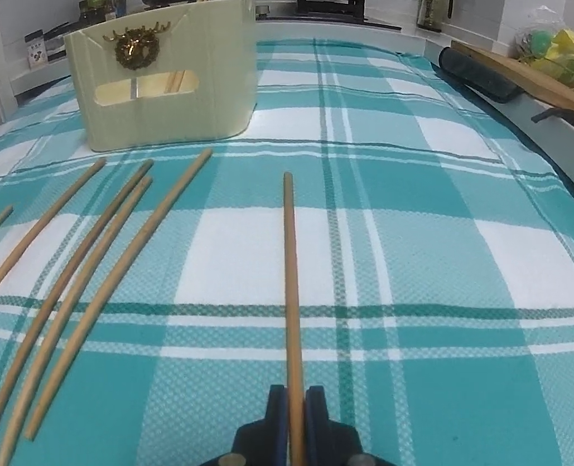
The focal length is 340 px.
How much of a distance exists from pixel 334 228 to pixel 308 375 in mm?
93

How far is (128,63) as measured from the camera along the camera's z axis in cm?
23.6

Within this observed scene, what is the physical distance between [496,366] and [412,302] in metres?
0.052

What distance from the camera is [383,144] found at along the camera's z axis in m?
0.285

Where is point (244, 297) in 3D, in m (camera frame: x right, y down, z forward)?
(-0.020, 0.030, 0.158)

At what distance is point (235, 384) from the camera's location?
0.124 meters

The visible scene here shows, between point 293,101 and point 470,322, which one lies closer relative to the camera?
point 470,322

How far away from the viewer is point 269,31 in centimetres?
64.6

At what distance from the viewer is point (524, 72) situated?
0.369m

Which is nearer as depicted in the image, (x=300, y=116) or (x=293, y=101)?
(x=300, y=116)

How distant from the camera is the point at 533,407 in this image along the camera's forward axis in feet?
0.357

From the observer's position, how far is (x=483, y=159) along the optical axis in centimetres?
28.3

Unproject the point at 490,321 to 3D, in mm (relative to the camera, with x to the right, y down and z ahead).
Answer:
(102, 40, 146)

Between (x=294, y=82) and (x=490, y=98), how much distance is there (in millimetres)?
272

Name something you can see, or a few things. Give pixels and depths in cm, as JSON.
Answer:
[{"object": "holder", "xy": [165, 85], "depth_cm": 25.4}, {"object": "wooden board", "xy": [548, 83], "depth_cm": 34.7}]

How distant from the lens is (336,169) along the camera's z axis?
9.82 inches

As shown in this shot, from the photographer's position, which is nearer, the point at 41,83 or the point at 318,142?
the point at 318,142

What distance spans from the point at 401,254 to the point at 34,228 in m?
0.247
